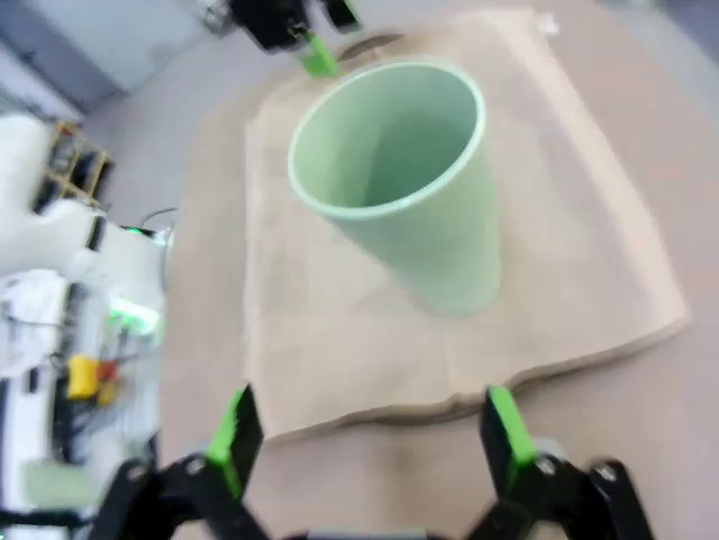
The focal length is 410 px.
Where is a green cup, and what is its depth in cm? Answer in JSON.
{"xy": [438, 249], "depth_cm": 17.4}
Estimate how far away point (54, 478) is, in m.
0.450
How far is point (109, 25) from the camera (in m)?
2.623
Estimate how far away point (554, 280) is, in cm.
24.7
